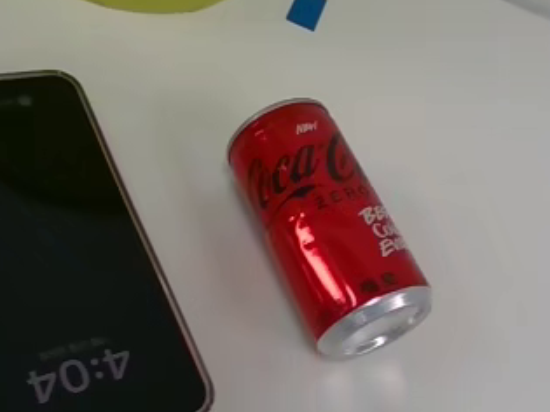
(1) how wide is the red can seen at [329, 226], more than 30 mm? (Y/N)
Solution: Y
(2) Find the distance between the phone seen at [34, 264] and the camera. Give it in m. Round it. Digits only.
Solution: 0.24
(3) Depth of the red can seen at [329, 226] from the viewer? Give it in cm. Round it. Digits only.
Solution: 27
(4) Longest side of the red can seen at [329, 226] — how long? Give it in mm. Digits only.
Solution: 112
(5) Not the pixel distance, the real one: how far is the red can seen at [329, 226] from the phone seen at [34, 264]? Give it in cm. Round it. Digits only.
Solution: 11
